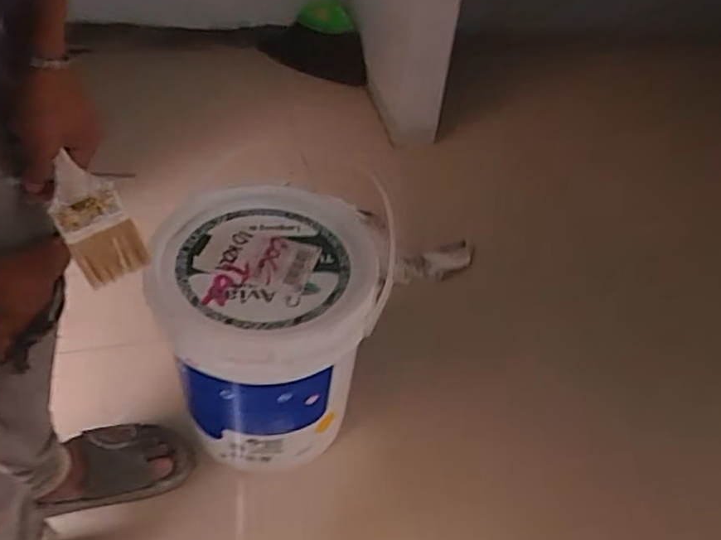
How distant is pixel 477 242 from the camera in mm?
1432

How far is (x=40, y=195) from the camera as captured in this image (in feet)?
1.946

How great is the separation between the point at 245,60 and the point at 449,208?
2.852ft

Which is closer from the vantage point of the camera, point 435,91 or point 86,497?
point 86,497

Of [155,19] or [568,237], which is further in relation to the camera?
[155,19]

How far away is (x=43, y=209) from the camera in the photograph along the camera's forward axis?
0.604 metres

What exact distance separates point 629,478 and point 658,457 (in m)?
0.038

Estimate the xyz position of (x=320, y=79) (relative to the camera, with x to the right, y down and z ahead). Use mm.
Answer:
(-121, -574, 1911)

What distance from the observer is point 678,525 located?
319mm

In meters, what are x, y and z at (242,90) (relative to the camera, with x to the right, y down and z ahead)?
(-0.361, -0.548, 1.933)

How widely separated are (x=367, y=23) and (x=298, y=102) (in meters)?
0.300

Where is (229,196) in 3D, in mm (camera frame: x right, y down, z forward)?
(-199, -111, 956)

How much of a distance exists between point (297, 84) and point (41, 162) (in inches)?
56.89

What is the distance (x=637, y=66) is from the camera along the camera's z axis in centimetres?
144.4

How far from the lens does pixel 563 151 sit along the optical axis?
4.643ft

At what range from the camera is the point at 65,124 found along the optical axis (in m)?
0.556

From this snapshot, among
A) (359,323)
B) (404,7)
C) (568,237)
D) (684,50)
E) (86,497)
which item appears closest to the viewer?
(359,323)

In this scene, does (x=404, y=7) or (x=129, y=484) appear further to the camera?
(x=404, y=7)

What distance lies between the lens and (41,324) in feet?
2.303

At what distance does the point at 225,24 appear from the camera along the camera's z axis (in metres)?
2.015

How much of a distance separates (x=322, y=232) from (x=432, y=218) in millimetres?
695

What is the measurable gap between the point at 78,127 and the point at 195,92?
4.750 feet

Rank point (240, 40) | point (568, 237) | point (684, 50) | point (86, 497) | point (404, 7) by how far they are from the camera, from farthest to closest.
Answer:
point (240, 40)
point (404, 7)
point (684, 50)
point (568, 237)
point (86, 497)
